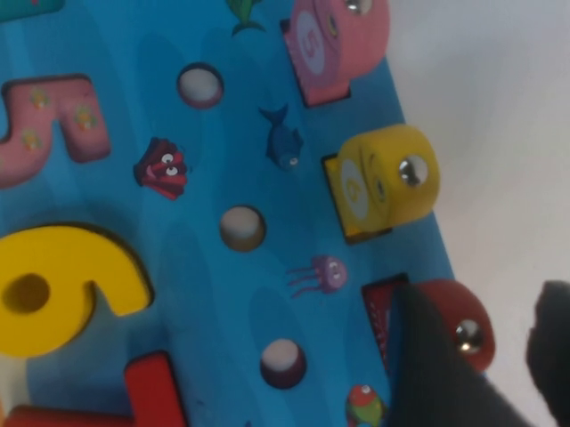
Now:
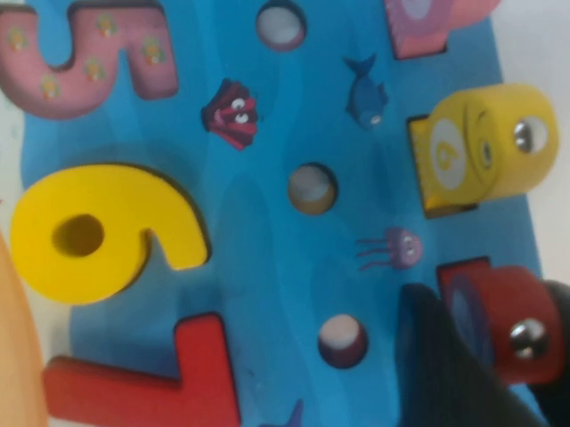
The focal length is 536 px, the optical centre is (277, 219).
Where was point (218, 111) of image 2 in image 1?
[149, 167]
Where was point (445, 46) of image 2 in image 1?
[349, 92]
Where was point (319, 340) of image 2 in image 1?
[261, 365]
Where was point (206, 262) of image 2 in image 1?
[149, 306]
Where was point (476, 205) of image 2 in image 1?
[390, 229]
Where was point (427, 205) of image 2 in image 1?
[347, 233]
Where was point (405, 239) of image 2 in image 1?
[331, 265]
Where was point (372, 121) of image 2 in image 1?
[291, 163]
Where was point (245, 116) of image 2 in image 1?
[174, 168]
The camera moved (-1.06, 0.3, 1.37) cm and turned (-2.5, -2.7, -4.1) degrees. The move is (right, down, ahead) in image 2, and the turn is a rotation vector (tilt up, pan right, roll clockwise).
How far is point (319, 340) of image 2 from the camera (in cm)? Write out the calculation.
Match in image 1: (261, 365)
Lens distortion: small
Corrected for the turn = (261, 365) rotated by (2.5, 2.7, 4.1) degrees = (277, 339)
Shift in x = 277 - 319 = -42 px
Pixels from centre = 277 - 277 = 0 px
Depth = (focal length * move right - pixels from centre * move ahead) / shift = (536 * (-1.06) - 0 * 1.37) / (-42) = (-568.16 - 0) / (-42) = -568.16 / (-42) = 13.5 cm
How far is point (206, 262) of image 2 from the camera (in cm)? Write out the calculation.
Match in image 1: (149, 306)
Lens distortion: small
Corrected for the turn = (149, 306) rotated by (2.5, 2.7, 4.1) degrees = (171, 273)
Shift in x = 171 - 206 = -35 px
Pixels from centre = 171 - 277 = -106 px
Depth = (focal length * move right - pixels from centre * move ahead) / shift = (536 * (-1.06) - (-106) * 1.37) / (-35) = (-568.16 - (-145.22)) / (-35) = -422.94 / (-35) = 12.1 cm
